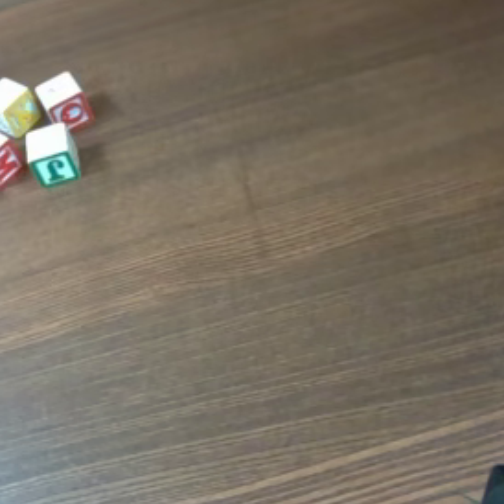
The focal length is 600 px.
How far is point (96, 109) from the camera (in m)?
0.474
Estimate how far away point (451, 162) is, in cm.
38.0
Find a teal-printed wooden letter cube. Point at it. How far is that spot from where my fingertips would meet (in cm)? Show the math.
Where the fingertips would meet: at (192, 492), depth: about 9.5 cm
Teal-printed wooden letter cube: at (54, 157), depth: about 41.9 cm
Ahead = object depth - fingertip depth = 41.9 - 9.5 = 32.4 cm
Right of the fingertips: about -9.7 cm
Down from the fingertips: about -11.6 cm
Total distance = sqrt(ahead^2 + right^2 + down^2) = sqrt(32.4^2 + (-9.7)^2 + (-11.6)^2) = 35.8 cm
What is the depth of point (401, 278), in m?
0.344
